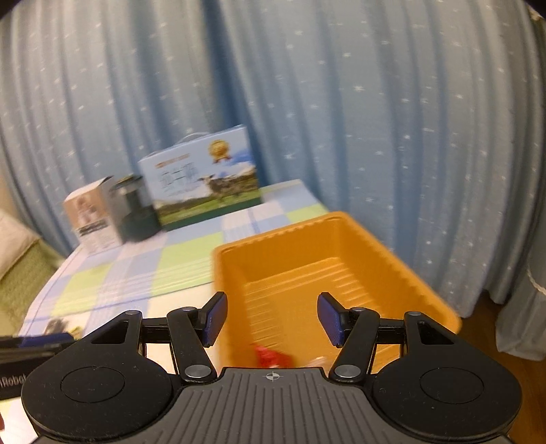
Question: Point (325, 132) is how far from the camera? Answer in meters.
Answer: Approximately 0.740 m.

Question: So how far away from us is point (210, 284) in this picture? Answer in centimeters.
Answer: Maybe 42.2 cm.

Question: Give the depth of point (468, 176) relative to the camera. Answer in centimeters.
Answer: Depth: 71.9 cm.

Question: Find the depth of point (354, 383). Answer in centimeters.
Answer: Estimated at 5.3 cm.

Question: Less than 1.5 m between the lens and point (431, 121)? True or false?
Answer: true

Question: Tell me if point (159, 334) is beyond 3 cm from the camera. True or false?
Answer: true

